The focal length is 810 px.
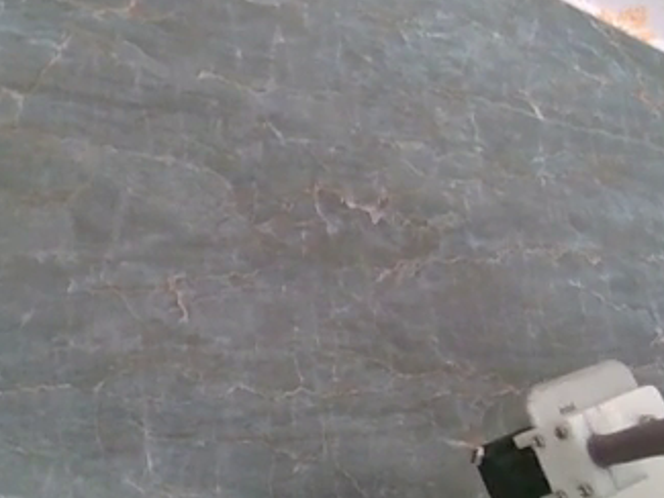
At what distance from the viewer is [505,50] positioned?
0.492 meters

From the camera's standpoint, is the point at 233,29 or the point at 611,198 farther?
the point at 611,198

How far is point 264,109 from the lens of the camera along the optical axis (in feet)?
1.337

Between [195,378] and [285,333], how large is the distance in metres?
0.047

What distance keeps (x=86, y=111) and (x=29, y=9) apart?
6.2 cm

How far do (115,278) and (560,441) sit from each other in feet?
0.675

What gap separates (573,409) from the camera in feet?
0.686

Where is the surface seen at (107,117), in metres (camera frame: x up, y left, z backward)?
(0.061, 0.104, -0.373)

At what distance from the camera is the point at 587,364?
0.403m

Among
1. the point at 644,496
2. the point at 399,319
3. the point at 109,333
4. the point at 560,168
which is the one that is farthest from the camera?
the point at 560,168

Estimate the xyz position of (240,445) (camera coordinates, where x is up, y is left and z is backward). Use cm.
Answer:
(-8.0, 3.7, -32.1)

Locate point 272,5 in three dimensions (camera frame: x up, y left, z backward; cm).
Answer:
(13.1, 3.2, -44.3)

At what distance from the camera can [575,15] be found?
53.2 cm

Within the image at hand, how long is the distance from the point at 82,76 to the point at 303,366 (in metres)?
0.172

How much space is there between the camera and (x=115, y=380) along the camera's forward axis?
315 mm

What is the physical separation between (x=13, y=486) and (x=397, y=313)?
184 mm

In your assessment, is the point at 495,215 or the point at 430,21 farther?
the point at 430,21

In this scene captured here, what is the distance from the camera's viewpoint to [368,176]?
0.411m

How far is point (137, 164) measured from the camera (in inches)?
14.43

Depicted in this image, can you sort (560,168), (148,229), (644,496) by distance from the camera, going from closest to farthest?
1. (644,496)
2. (148,229)
3. (560,168)

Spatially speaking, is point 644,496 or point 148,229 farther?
point 148,229

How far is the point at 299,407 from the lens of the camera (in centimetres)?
33.7

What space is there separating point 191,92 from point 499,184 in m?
0.169
